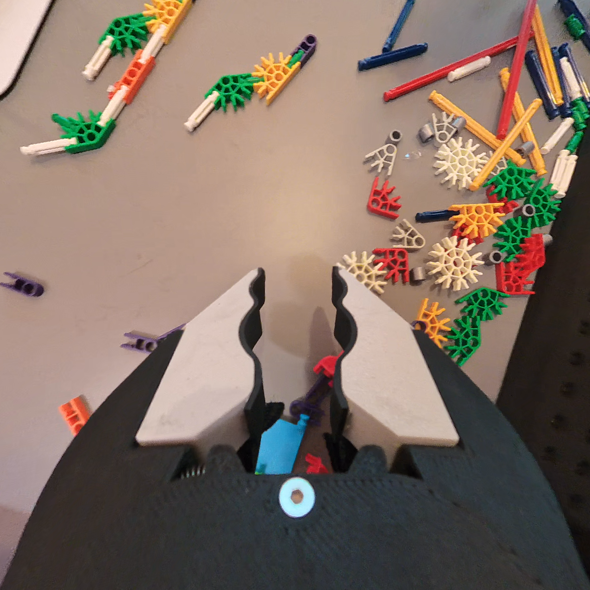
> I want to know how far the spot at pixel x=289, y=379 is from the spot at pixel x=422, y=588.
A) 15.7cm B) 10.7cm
A
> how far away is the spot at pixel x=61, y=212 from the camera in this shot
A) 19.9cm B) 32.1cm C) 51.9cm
A
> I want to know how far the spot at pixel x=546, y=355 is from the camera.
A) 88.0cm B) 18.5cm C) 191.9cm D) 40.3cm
B
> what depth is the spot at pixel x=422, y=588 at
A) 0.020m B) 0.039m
B
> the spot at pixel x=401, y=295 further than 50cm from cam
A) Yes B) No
B
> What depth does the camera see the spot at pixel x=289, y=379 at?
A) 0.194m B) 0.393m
A
